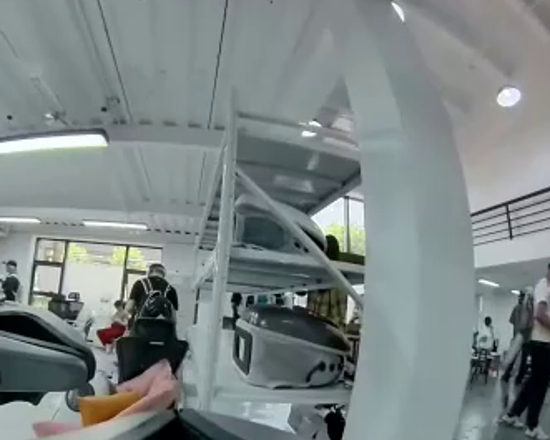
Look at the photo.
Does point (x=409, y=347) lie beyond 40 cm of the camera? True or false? true
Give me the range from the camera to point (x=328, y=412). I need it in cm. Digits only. 128.4
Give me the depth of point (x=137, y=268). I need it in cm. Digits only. 463.4
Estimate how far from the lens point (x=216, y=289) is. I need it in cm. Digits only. 67.4
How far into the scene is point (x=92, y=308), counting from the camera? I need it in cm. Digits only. 405.2
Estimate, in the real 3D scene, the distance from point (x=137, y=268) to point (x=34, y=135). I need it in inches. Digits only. 143.7
